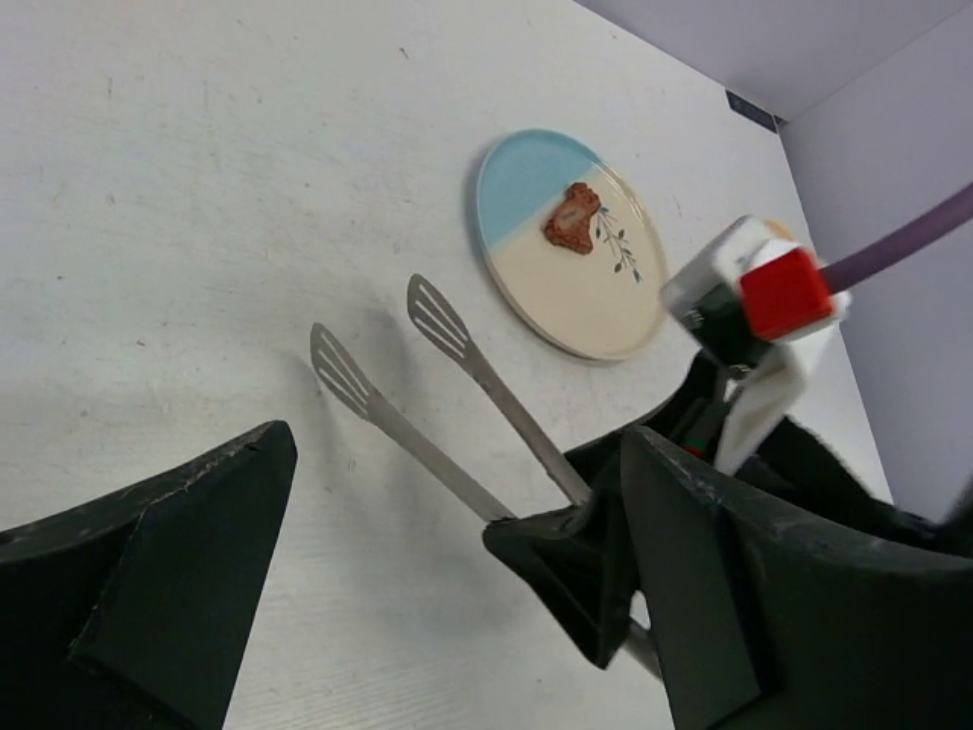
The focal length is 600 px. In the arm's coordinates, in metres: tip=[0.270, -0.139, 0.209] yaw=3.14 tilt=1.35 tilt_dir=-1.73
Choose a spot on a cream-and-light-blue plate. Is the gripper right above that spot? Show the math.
Cream-and-light-blue plate: at (593, 303)
Spot straight below the gripper: (246, 534)
Offset right in the image ≈ 0.240 m
Offset up in the image ≈ 0.201 m
Image right, in the arm's axes = (cos(yaw), sin(yaw)) = (cos(3.14), sin(3.14)) = (-1.000, 0.002)
Image up, in the arm's axes = (-sin(yaw), cos(yaw)) = (-0.002, -1.000)
Move = offset right · image right + offset up · image up = 0.240 · (-1.000, 0.002) + 0.201 · (-0.002, -1.000) = (-0.240, -0.201) m
Target = tip + move = (0.270, -0.139) + (-0.240, -0.201) = (0.030, -0.340) m
Length of the move = √((-0.240)² + (-0.201)²) = 0.313 m
Lined up (within 0.02 m)? 0.313 ≥ 0.02, so no
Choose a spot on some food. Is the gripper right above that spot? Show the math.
Food: at (569, 227)
Spot straight below the gripper: (246, 534)
Offset right in the image ≈ 0.208 m
Offset up in the image ≈ 0.256 m
Image right, in the arm's axes = (cos(yaw), sin(yaw)) = (cos(3.14), sin(3.14)) = (-1.000, 0.002)
Image up, in the arm's axes = (-sin(yaw), cos(yaw)) = (-0.002, -1.000)
Move = offset right · image right + offset up · image up = 0.208 · (-1.000, 0.002) + 0.256 · (-0.002, -1.000) = (-0.209, -0.256) m
Target = tip + move = (0.270, -0.139) + (-0.209, -0.256) = (0.061, -0.395) m
Length of the move = √((-0.209)² + (-0.256)²) = 0.330 m
Lined up (within 0.02 m)? 0.330 ≥ 0.02, so no
